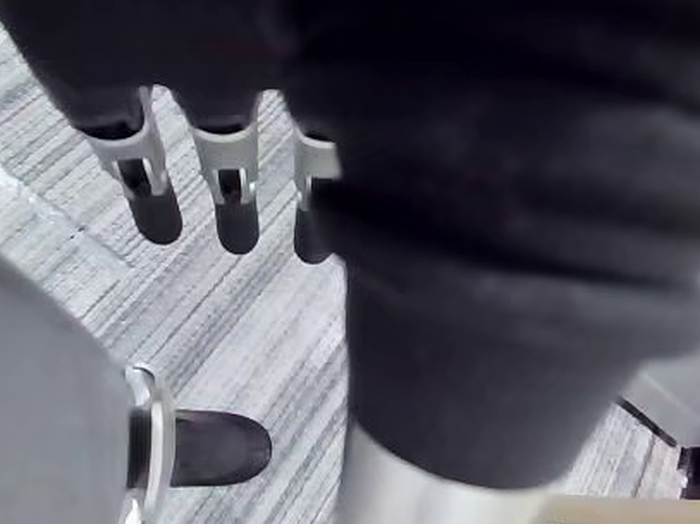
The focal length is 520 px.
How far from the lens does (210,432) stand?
443 millimetres

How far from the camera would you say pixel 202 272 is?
0.532 meters

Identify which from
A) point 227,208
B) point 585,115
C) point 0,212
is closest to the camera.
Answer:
point 585,115

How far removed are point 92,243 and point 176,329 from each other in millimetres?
117

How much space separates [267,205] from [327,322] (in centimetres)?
15.0

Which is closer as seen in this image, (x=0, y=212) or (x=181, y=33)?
(x=181, y=33)

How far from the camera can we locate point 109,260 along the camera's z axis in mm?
499

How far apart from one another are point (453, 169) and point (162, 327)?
19.20 inches

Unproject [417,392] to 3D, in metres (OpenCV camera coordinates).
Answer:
(0.008, 0.015, 0.058)

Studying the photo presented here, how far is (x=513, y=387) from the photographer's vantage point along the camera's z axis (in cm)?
5.5

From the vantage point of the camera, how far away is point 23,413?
0.105 m

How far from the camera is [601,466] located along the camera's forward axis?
63.6 cm

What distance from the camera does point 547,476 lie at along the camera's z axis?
60mm

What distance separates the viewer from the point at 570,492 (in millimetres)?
605

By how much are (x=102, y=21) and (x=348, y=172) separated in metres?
0.034

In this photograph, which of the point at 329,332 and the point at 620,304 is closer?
the point at 620,304

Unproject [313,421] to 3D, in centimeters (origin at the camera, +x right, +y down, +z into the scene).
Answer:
(-3.7, 16.3, 51.5)

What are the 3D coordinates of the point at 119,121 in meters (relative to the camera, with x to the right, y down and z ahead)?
(-0.043, -0.026, 0.099)

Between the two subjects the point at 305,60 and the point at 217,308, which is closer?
the point at 305,60

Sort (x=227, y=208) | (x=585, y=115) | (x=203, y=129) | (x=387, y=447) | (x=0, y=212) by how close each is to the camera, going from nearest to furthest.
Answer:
(x=585, y=115), (x=387, y=447), (x=203, y=129), (x=227, y=208), (x=0, y=212)

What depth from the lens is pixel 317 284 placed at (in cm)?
58.2

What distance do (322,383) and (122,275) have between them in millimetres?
229
